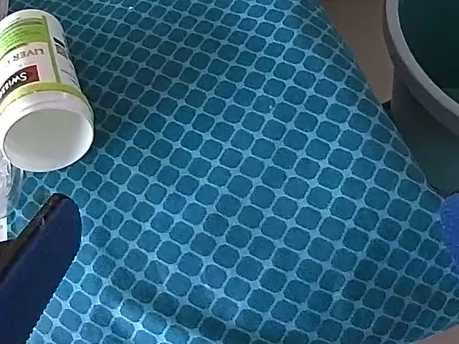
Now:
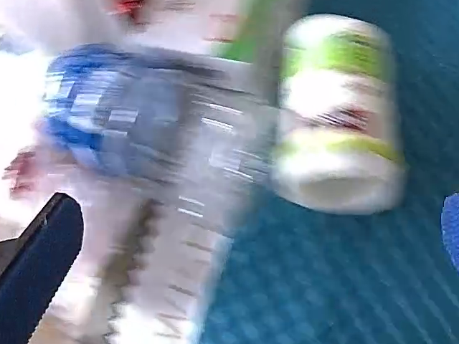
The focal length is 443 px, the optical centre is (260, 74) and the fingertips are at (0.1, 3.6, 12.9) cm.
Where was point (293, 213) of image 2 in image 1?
[42, 180]
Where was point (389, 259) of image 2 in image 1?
[136, 179]
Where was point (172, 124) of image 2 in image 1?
out of view
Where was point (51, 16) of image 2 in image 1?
out of view
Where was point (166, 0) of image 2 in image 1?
out of view
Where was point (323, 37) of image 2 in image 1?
out of view
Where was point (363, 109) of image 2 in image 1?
[30, 65]
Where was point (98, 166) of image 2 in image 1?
out of view
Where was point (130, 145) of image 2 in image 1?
out of view
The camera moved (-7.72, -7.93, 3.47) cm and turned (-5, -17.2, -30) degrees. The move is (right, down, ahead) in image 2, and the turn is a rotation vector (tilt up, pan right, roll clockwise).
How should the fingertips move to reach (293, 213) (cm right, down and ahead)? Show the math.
Same point in image 1: (42, 180)
Lens distortion: noticeable, but triangulation still works here
With the camera's turn undone = (42, 180) rotated by (5, 17.2, 30) degrees = (175, 55)
Shift in y = 55 - 213 = -158 px
Pixels from centre = 55 - 74 = -19 px
Depth = (focal length * move down - pixels from centre * move ahead) / shift = (443 * (-7.93) - (-19) * 3.47) / (-158) = (-3512.99 - (-65.93)) / (-158) = -3447.06 / (-158) = 21.8 cm
Right of the camera ~ 1.7 cm
Down from the camera ~ 7.1 cm
Offset = (right, down, depth) - fingertips = (1.7, 7.1, 21.8) - (0.1, 3.6, 12.9) = (1.6, 3.5, 8.9) cm
Between the fingers? no
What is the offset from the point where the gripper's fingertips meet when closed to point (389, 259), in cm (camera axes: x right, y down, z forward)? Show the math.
Same point in image 1: (136, 179)
Lens distortion: too large to triangulate
Depth ~ 20.1 cm
Right of the camera ~ 6.5 cm
Down from the camera ~ 9.3 cm
Offset = (right, down, depth) - fingertips = (6.5, 9.3, 20.1) - (0.1, 3.6, 12.9) = (6.4, 5.7, 7.2) cm
Between the fingers? no
